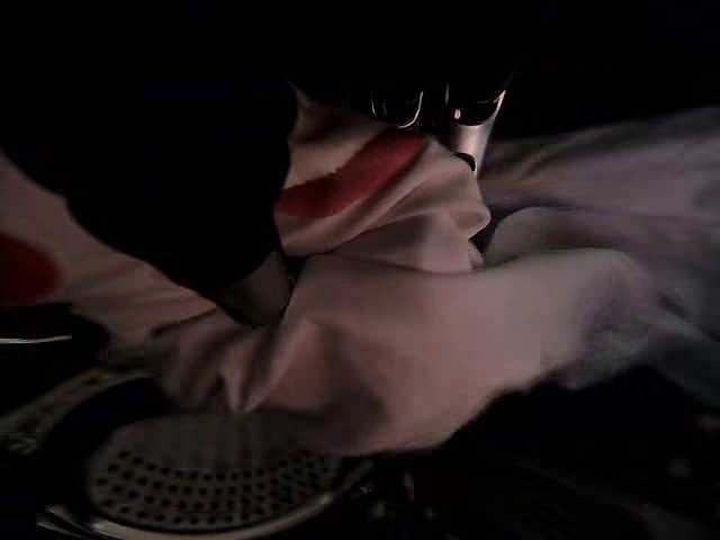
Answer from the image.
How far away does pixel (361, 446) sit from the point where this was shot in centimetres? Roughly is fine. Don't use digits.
ten centimetres
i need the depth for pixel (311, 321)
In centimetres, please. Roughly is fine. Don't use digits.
nine centimetres
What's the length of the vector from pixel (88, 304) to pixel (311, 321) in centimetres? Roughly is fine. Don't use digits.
five centimetres
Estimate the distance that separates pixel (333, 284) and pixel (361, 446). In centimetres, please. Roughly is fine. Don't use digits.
five centimetres
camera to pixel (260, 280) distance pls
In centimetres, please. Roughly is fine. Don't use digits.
seven centimetres
